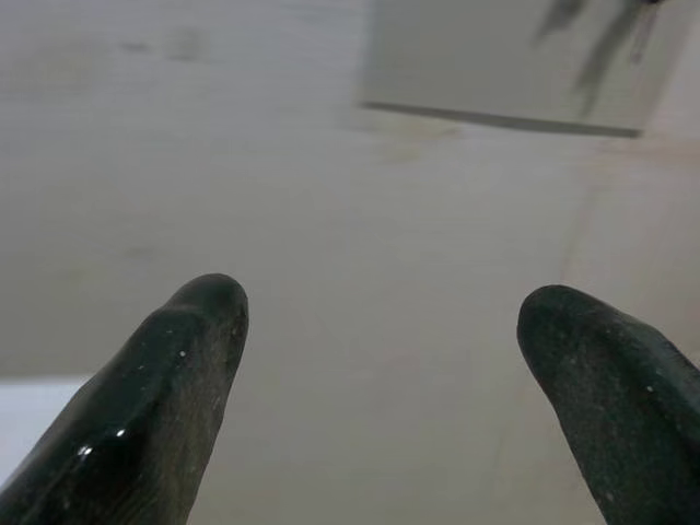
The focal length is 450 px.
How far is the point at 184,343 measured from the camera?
0.068m

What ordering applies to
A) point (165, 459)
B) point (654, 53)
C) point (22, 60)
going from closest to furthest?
point (165, 459), point (22, 60), point (654, 53)

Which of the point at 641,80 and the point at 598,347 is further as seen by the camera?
the point at 641,80

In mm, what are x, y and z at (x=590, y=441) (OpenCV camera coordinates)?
(40, 32, 77)

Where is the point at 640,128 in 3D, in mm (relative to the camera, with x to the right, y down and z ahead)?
(296, -139, 466)

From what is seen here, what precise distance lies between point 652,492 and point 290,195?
15.48 inches

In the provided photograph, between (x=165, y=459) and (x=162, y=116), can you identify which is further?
(x=162, y=116)

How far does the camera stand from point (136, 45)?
1.136 ft

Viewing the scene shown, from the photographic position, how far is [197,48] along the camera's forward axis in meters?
0.355

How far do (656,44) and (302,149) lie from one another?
35.1cm

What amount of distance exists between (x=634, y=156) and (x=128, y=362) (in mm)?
550

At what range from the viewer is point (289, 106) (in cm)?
38.9

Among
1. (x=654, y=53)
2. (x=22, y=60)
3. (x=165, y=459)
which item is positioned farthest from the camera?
(x=654, y=53)

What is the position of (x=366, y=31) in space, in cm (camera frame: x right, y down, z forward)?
(0.7, -19.2, 37.1)

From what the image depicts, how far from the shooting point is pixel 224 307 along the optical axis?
0.087 metres

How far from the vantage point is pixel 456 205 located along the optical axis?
467 millimetres

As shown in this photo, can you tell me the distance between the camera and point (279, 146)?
0.404m

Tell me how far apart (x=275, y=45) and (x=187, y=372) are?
0.358 meters

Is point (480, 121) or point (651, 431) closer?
point (651, 431)

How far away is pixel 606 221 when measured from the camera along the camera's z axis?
519 mm

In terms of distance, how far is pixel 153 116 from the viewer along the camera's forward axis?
373 mm

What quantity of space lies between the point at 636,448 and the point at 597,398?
0.010 m

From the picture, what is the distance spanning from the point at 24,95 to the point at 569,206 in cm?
52.6
